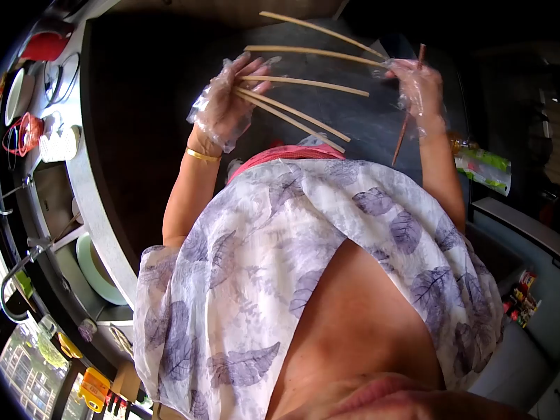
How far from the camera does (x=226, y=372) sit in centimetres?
11.6

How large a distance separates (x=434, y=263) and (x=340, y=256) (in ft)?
0.301

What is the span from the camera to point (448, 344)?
0.109 meters

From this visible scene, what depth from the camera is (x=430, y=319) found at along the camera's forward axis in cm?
11.9

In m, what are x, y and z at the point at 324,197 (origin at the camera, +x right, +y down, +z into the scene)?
(0.040, -0.012, 0.195)

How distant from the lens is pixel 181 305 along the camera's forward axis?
0.163 meters

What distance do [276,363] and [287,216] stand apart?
11.7cm

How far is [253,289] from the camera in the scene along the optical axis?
0.145 metres

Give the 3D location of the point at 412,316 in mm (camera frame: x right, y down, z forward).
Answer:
(101, 81, 128)

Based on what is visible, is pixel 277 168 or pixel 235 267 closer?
pixel 235 267

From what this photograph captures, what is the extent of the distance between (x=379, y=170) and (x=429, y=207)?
0.237 feet

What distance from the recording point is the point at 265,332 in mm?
121

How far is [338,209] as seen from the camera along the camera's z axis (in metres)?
0.184

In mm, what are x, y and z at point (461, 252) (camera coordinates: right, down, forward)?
(185, 41, 161)

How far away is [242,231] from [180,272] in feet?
0.254

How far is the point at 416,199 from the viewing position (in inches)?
8.16

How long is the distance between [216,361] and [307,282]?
0.283 feet

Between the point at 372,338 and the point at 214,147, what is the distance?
0.310 meters

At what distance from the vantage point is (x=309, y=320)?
4.99 inches

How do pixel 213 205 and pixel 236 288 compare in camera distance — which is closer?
pixel 236 288
